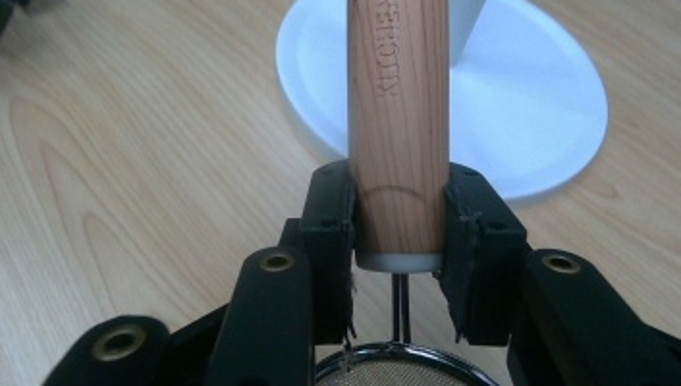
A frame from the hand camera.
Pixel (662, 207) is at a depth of 22.9 cm.
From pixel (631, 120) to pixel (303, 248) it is 27.7 cm.
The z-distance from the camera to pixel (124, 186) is 20.5 cm.
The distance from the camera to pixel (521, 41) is 28.0 cm.
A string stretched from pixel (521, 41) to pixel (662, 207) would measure 13.6 cm.
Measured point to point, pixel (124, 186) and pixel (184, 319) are 7.5 cm apart.
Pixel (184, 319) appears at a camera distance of 17.6 cm.
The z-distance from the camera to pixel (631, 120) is 26.4 cm.
